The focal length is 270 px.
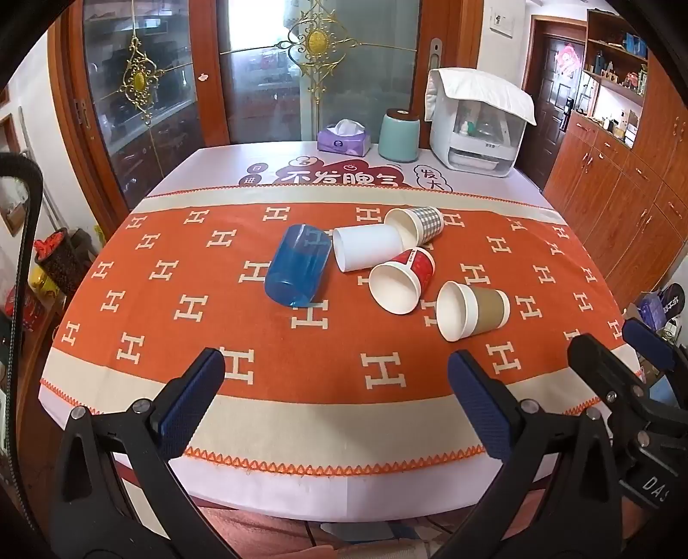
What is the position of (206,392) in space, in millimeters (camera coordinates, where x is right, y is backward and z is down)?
(-52, -87, 48)

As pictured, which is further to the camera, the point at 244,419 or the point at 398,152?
the point at 398,152

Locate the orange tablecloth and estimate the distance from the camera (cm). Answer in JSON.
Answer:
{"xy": [172, 301], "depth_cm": 35.0}

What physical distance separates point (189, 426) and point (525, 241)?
2.051 feet

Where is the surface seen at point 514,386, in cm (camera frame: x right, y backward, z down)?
(23.5, -26.9, 15.5)

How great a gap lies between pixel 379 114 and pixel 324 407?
85.4 cm

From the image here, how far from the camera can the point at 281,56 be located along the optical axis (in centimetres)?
59.9

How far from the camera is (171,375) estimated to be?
27.3 centimetres

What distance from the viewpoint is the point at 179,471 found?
0.624 feet

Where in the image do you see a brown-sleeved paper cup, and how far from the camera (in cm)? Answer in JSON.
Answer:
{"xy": [472, 310], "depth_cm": 28.1}

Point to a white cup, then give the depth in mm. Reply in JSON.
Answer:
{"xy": [370, 253], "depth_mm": 374}

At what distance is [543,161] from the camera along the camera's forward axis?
88.02 inches

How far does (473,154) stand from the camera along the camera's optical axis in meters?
0.632

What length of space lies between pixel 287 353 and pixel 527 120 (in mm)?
806

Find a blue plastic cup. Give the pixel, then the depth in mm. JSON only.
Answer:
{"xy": [297, 265], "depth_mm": 338}

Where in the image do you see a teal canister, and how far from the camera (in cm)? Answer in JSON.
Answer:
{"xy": [399, 134], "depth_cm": 62.8}

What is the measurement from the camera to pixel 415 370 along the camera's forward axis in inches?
11.64

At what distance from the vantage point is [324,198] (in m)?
0.538

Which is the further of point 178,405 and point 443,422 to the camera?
point 443,422

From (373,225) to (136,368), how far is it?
16.04 inches

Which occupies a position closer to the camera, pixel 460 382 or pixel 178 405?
pixel 178 405

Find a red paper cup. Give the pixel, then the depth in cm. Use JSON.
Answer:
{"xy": [404, 279], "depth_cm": 32.2}

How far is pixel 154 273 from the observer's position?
38.6cm
